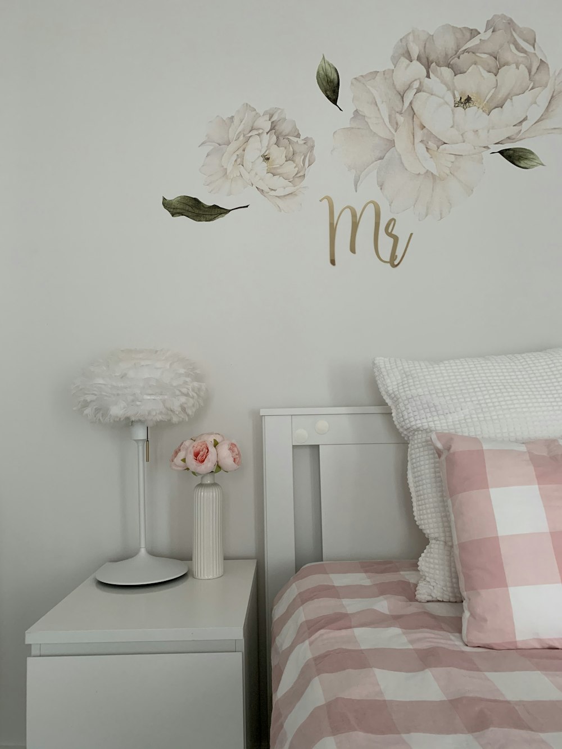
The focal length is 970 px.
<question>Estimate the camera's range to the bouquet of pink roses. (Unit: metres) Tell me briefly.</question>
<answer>2.21 m from the camera.</answer>
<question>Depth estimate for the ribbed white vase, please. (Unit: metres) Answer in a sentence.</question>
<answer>I'd estimate 2.23 m.</answer>
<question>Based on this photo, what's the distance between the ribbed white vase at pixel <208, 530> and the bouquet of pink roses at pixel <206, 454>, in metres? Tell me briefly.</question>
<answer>Straight line: 0.18 m.</answer>
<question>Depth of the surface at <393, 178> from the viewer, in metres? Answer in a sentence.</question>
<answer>I'd estimate 2.41 m.</answer>
